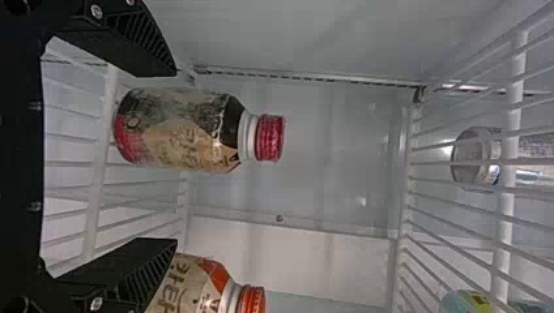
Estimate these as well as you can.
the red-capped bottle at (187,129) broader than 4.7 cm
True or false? true
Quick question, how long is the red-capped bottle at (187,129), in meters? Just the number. 0.130
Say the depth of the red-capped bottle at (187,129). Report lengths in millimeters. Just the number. 208
